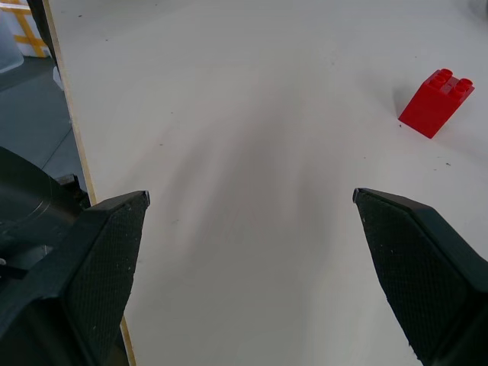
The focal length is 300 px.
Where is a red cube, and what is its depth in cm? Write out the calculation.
Location: (435, 101)
Edges: (419, 87), (452, 115)
Apparent size = sqrt((452 - 419)**2 + (115 - 87)**2) = 43 px
Actual size ~ 3.1 cm
Depth = focal length * actual size / apparent size = 300 * 3.1 / 43 = 21.6 cm
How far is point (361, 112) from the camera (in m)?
0.255
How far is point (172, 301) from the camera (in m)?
0.144
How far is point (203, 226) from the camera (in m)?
0.177
